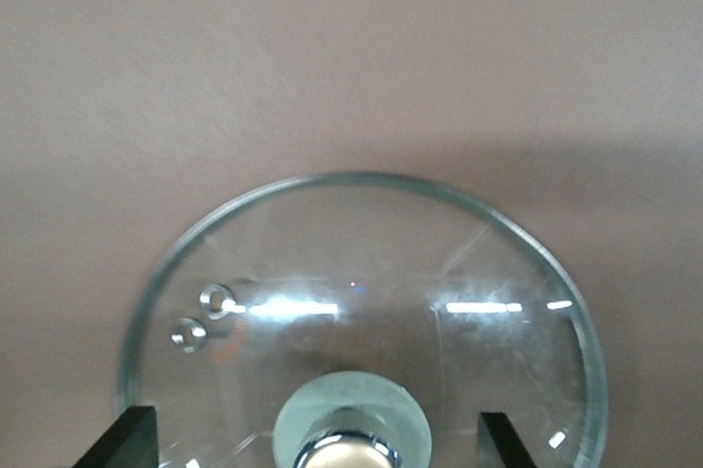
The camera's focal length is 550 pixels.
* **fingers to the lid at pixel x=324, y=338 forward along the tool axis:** 10.4 centimetres
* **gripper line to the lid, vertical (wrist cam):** up by 0.3 centimetres
